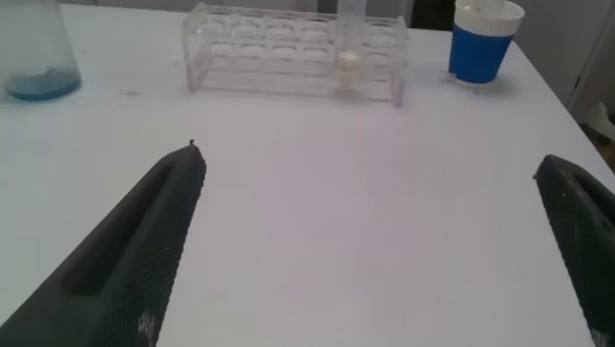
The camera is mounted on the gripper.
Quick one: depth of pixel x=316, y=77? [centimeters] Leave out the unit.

50.2

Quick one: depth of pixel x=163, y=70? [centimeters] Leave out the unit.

53.6

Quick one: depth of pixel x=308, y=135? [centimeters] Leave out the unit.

43.6

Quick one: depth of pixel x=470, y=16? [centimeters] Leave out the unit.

48.1

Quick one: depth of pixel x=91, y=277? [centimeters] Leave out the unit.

8.3

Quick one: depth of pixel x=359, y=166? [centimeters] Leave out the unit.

39.9

